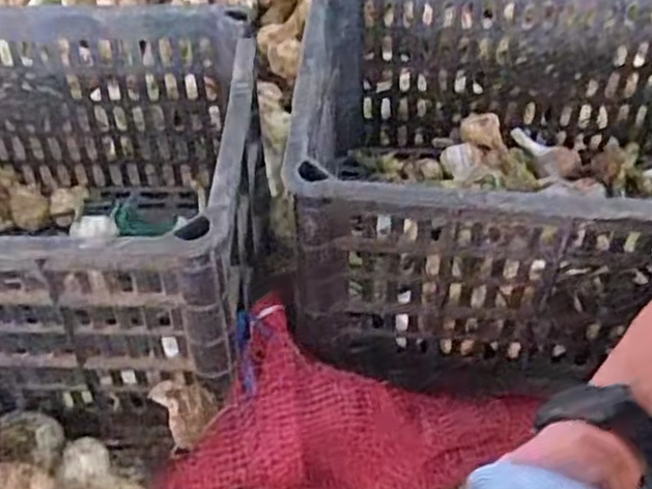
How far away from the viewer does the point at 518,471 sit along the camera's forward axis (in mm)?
301

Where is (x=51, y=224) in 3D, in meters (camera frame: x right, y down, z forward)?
(-0.263, -0.019, 0.702)

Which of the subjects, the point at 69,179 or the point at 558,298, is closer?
the point at 558,298

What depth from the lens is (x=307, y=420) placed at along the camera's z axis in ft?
1.653

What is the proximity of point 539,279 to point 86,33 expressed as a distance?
42.4 centimetres

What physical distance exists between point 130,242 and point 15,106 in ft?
1.118

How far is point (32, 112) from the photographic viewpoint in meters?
0.691

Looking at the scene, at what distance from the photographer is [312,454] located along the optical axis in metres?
0.501

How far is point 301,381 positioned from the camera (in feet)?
1.684

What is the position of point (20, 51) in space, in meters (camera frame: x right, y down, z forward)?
(-0.268, -0.169, 0.638)

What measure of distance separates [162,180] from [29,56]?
177mm

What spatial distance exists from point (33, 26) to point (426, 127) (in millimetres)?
387

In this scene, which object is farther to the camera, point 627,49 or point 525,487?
point 627,49

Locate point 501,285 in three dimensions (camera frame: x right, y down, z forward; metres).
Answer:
(0.125, 0.029, 0.529)

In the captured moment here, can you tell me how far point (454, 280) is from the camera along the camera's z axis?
1.733ft

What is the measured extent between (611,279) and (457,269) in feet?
0.346

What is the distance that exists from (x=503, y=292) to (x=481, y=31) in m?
0.275

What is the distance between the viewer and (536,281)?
0.523 meters

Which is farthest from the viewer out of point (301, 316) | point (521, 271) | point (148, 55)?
point (148, 55)

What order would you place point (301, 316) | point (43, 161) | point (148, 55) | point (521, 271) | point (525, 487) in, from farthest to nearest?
point (43, 161)
point (148, 55)
point (301, 316)
point (521, 271)
point (525, 487)

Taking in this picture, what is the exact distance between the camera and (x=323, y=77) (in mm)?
565

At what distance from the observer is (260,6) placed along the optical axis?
913mm

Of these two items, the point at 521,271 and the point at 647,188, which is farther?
the point at 647,188
